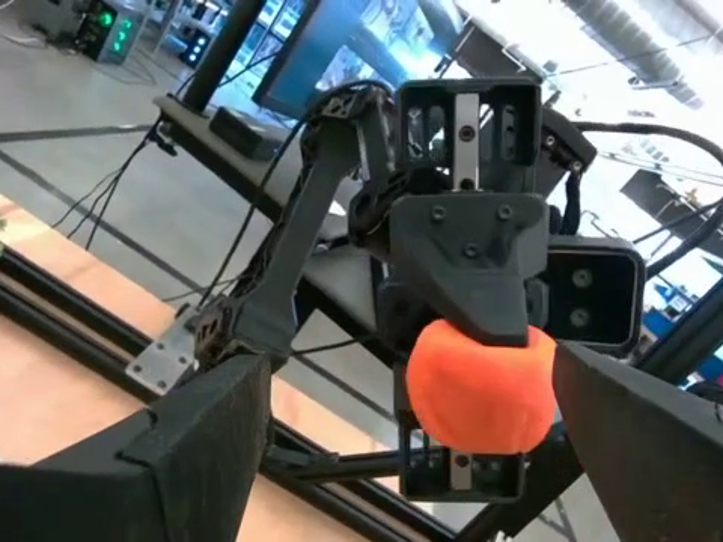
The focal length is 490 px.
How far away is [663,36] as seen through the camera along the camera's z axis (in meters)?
3.696

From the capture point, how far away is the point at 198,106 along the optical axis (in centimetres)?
102.7

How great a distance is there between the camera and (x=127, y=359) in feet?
1.788

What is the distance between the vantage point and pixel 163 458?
6.2 cm

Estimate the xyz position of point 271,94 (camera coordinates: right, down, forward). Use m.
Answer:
(-0.154, -0.306, 0.845)

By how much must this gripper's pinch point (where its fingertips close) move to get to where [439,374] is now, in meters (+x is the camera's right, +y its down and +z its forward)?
(0.009, 0.007, 0.017)

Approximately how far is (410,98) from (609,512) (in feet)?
0.523

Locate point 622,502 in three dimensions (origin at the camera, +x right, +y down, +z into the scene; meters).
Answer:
(0.045, 0.040, 0.082)

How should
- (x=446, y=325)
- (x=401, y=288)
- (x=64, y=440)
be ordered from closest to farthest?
(x=446, y=325), (x=401, y=288), (x=64, y=440)

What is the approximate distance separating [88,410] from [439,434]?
460mm

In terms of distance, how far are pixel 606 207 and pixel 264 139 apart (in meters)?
4.436

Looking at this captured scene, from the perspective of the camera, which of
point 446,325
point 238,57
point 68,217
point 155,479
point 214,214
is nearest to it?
point 155,479

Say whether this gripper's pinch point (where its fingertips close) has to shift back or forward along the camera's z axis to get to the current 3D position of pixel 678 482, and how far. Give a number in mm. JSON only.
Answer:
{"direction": "back", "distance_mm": 40}

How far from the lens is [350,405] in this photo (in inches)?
94.41

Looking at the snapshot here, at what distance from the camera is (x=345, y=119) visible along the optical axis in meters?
0.515

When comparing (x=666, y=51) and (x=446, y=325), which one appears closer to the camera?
(x=446, y=325)

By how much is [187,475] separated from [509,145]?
175 mm

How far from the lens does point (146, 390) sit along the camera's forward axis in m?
0.517

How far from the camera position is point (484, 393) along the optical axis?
12.3cm

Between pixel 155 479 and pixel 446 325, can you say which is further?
pixel 446 325

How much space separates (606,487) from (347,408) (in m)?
2.366

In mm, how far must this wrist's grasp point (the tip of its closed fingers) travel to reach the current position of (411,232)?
80

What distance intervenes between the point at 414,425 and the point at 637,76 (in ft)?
15.407

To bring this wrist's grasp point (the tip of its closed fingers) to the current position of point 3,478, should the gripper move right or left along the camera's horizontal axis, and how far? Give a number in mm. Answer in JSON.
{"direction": "left", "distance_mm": 40}

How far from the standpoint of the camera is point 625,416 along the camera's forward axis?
0.264ft

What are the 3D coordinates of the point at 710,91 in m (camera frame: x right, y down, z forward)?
(2.701, -1.394, 3.722)

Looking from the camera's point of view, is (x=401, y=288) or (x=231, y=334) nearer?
(x=401, y=288)
